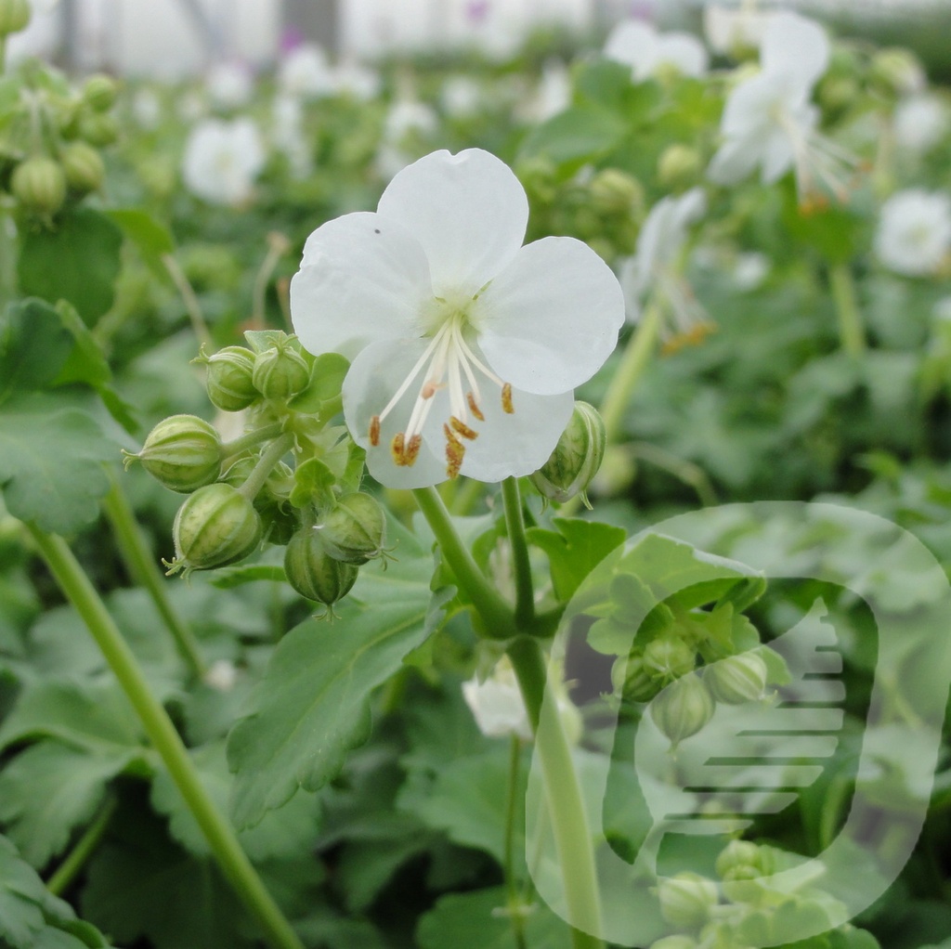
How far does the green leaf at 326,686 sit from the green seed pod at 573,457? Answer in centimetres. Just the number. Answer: 3.3
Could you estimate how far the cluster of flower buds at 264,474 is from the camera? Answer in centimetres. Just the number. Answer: 13.3
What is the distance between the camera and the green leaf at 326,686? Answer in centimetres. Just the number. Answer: 14.7
